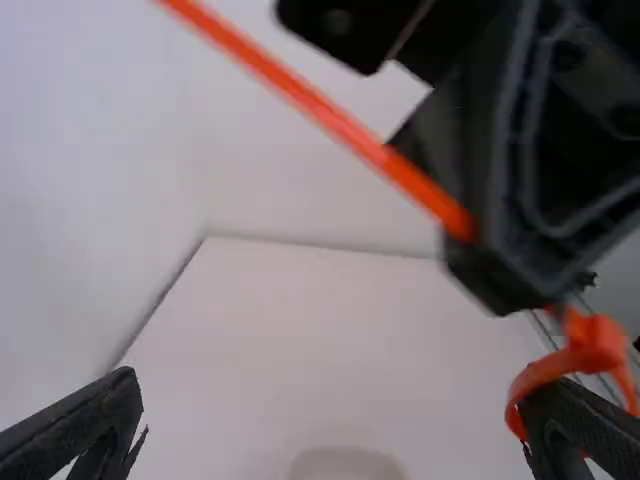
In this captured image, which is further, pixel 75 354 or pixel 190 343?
pixel 190 343

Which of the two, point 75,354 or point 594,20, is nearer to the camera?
point 594,20

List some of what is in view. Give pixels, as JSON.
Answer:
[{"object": "tie", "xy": [320, 100]}]

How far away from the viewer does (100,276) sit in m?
0.514

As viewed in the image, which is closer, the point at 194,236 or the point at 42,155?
the point at 42,155

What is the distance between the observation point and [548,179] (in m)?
0.103

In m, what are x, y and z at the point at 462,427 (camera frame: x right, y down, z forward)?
(0.174, 0.239, 0.504)

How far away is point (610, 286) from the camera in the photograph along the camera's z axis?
89.6 cm

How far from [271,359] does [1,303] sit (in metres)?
0.334

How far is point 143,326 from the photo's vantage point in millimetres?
628

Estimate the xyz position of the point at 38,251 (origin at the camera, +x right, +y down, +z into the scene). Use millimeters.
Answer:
(-303, 8, 403)

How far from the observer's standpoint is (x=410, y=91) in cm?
74.3

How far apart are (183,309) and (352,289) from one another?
1.030 feet

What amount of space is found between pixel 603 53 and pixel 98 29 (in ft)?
1.827

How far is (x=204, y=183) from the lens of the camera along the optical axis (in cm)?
85.3

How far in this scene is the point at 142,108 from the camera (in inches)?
23.18

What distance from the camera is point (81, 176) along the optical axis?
0.463 meters

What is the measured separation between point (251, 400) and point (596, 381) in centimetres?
49.9
